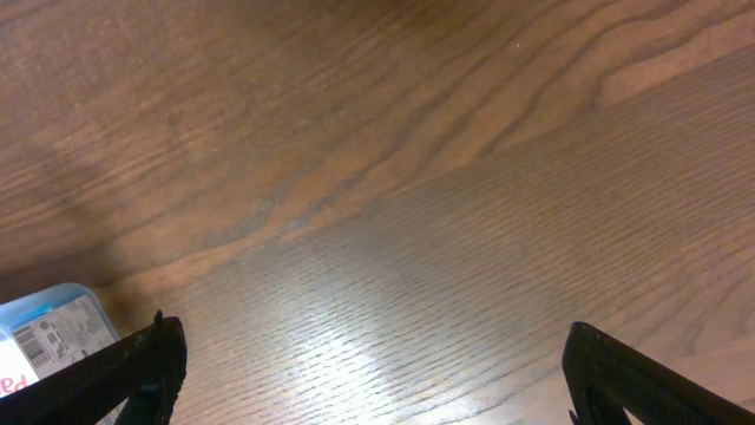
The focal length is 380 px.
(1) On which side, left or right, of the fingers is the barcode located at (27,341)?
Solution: left
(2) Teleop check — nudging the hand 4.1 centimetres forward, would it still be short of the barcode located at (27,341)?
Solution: Yep.
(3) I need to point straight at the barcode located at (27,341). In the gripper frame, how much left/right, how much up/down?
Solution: 18.8 centimetres left; 7.9 centimetres down.
